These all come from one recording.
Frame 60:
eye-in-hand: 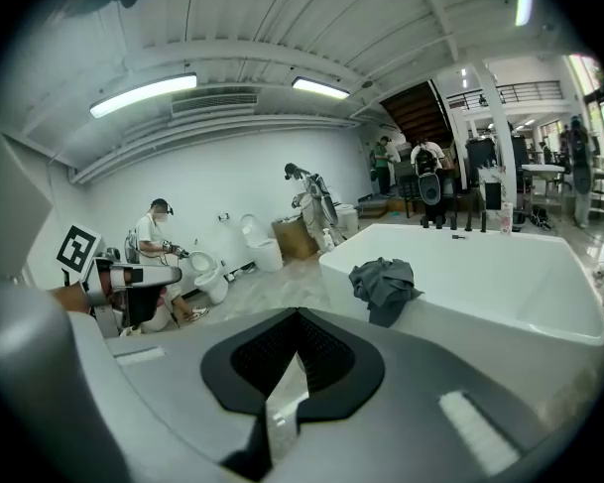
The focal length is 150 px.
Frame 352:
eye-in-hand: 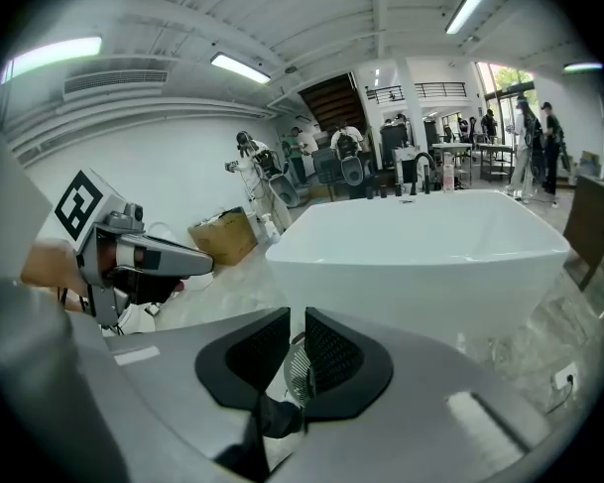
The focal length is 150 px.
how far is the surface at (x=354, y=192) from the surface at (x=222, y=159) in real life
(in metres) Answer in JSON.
{"value_m": 2.57}
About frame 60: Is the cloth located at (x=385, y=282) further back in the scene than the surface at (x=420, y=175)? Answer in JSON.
{"value": false}
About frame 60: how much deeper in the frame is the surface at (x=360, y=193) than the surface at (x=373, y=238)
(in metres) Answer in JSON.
{"value_m": 3.11}
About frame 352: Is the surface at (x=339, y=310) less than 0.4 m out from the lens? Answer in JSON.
{"value": false}
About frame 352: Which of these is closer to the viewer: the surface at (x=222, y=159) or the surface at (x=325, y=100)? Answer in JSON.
{"value": "surface at (x=222, y=159)"}
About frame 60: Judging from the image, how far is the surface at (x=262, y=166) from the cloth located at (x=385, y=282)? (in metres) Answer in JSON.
{"value_m": 2.83}
